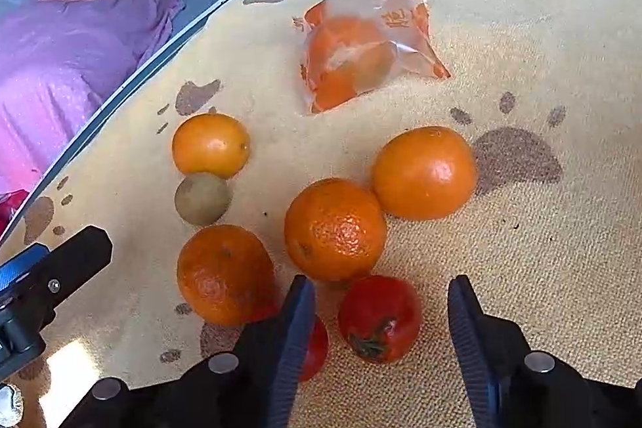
Prompt: Quick one: the red tomato at (380, 314) or the kiwi at (201, 198), which is farther out from the camera?
Response: The kiwi

Prompt: For a 0.6 inches opening, is the red tomato at (380, 314) narrow enough?
Response: No

